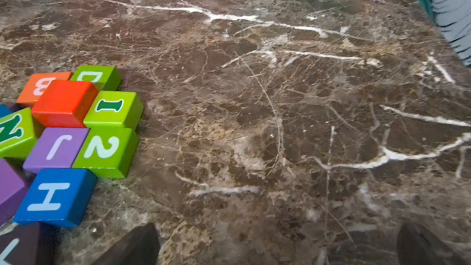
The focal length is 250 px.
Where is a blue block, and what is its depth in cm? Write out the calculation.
Location: (54, 204)
Edge pixels: (53, 224), (57, 169)
Span in the image = √((57 - 53)² + (224 - 169)²) = 55 px
True span ≈ 3.2 cm
Distance = focal length · true span / span in the image = 250 · 3.2 / 55 = 14.5 cm
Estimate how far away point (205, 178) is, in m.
0.180
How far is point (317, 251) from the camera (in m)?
0.157
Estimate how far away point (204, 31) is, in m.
0.280
